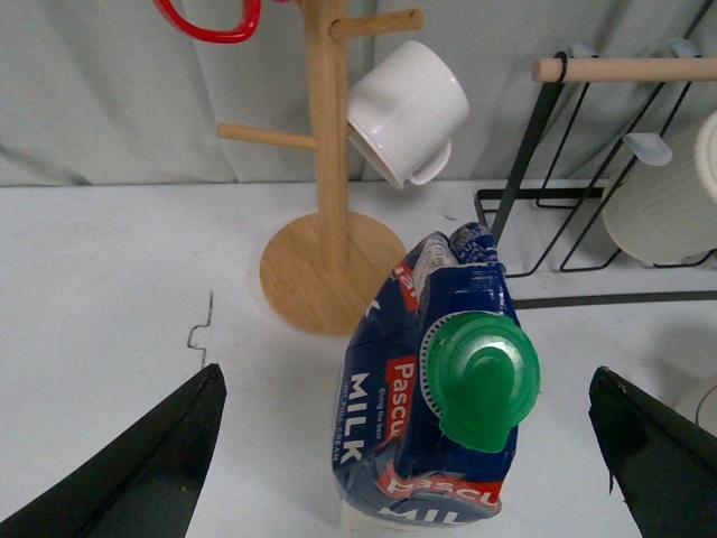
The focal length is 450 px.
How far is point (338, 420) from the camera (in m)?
0.20
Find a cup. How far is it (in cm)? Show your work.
Location: (409, 105)
Edges: (364, 157), (455, 77)
Size in pixels = √((455 - 364)² + (157 - 77)²) = 121 px
True size ≈ 7.3 cm
Distance = focal length × true size / size in pixels = 450 × 7.3 / 121 = 27.1 cm
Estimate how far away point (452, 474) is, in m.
0.13
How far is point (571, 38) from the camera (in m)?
0.32
